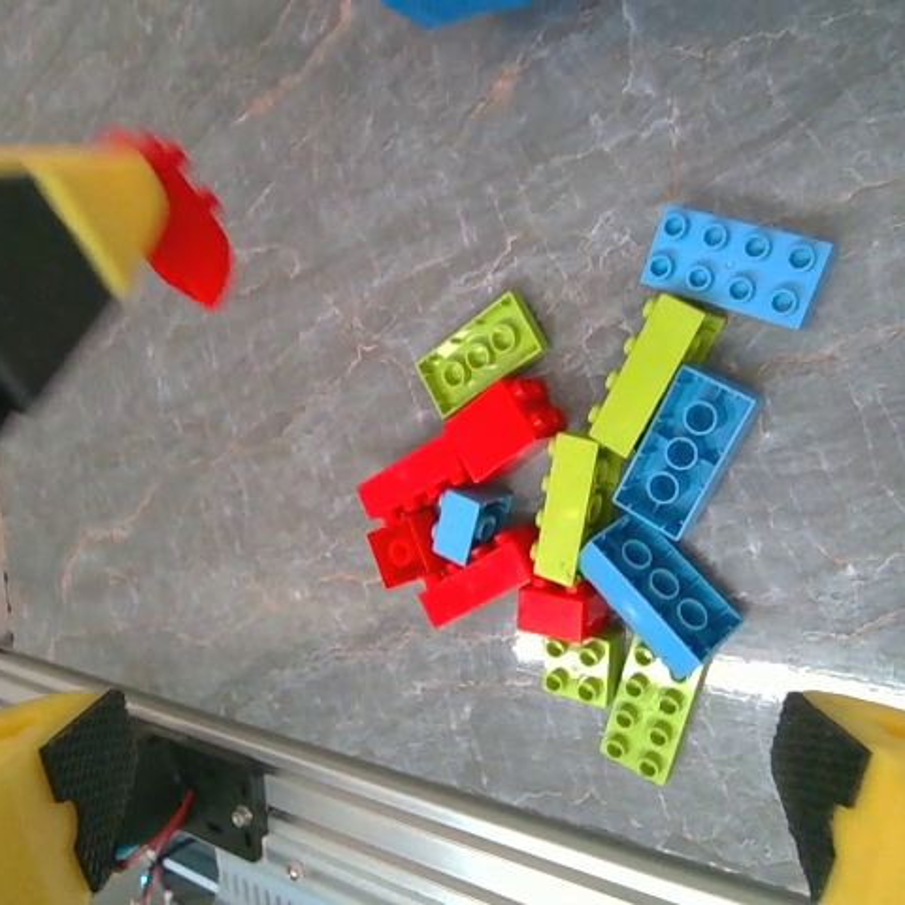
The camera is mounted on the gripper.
Question: In image coordinates where y increases downward, which object has the smaller y value: the light blue studded plastic brick at pixel (632, 564) or the green brick at pixel (502, 340)? Return JSON.
Answer: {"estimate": "the green brick"}

Question: If the camera were pointing due north, would the light-blue studded plastic brick at pixel (724, 263) be west or east of the green brick at pixel (502, 340)? Return JSON.
Answer: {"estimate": "east"}

Question: From the middle of the image, which direction, left or right, should a sideways sweep go so that it reaches the border having never met the light-blue studded plastic brick at pixel (724, 263)? Return JSON.
Answer: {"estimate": "left"}

Question: A hand reaching in from which edge of the photo is less likely to knock the light blue studded plastic brick at pixel (632, 564), left or right? Return JSON.
Answer: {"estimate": "left"}

